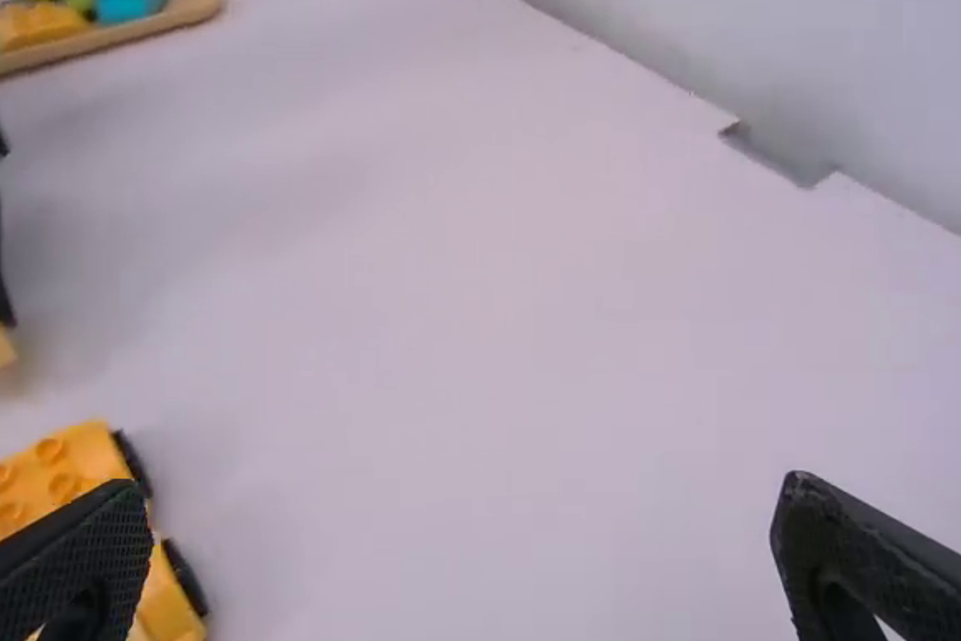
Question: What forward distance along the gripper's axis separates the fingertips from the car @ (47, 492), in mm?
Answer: 87 mm.

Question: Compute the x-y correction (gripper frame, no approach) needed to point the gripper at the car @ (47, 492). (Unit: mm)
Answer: Left 134 mm / down 83 mm.

